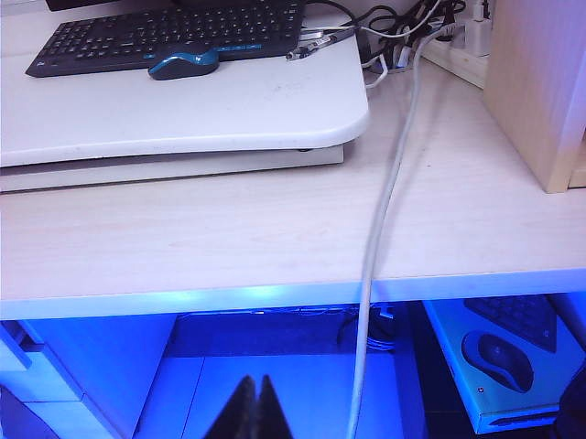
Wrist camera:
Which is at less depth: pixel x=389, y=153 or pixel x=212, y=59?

pixel x=389, y=153

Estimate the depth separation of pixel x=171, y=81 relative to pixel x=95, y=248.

175 mm

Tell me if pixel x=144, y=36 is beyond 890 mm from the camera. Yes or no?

no

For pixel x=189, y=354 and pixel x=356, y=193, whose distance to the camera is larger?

pixel x=189, y=354

